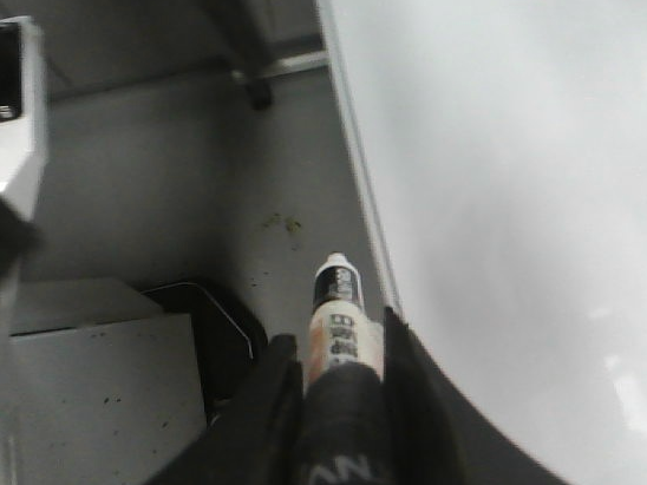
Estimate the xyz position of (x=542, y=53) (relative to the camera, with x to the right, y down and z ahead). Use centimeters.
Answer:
(12.0, -10.4, 31.5)

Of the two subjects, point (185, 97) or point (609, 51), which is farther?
point (185, 97)

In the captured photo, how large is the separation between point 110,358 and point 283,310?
0.473m

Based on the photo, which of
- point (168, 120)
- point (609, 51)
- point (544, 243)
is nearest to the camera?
point (609, 51)

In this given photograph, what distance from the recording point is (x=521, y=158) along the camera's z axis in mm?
334

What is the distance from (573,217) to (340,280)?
0.696ft

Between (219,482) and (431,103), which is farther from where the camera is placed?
(431,103)

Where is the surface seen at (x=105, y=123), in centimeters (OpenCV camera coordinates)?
(-46.9, -25.8, 126.1)

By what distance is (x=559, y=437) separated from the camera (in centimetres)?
32.5

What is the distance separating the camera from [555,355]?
32.3 centimetres

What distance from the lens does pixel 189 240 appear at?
117.7 centimetres

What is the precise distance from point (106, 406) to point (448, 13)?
0.548 m

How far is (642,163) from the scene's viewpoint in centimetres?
27.7

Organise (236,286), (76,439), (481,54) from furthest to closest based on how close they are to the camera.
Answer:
(236,286)
(76,439)
(481,54)

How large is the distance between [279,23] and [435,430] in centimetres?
109.3

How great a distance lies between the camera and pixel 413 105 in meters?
0.410

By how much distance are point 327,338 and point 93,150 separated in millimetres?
1256

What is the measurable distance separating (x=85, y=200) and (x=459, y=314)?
1029 millimetres

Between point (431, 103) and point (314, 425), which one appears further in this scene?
point (431, 103)

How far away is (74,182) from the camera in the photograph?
1.231m

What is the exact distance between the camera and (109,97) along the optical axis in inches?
49.85

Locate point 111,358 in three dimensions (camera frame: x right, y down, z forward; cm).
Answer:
(-24.7, 13.4, 69.3)

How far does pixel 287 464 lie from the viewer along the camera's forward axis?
2.95 inches
